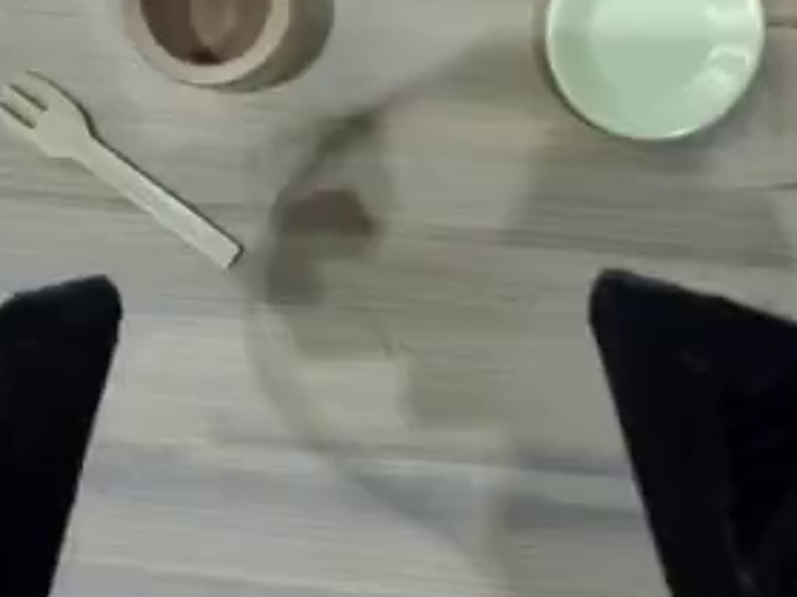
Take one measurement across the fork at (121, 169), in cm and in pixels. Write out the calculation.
Physical span: about 11.6 cm
Edge pixels: (3, 85), (240, 255)
Apparent span = sqrt((240 - 3)^2 + (255 - 85)^2) = 292 px
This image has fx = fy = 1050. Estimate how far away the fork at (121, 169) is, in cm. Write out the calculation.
Depth = focal length * physical span / apparent span = 1050 * 11.6 / 292 = 41.7 cm
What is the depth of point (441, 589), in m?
0.422
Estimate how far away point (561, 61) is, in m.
0.391
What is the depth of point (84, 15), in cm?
41.0
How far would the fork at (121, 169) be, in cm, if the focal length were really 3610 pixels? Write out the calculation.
Depth = focal length * physical span / apparent span = 3610 * 11.6 / 292 = 143.4 cm
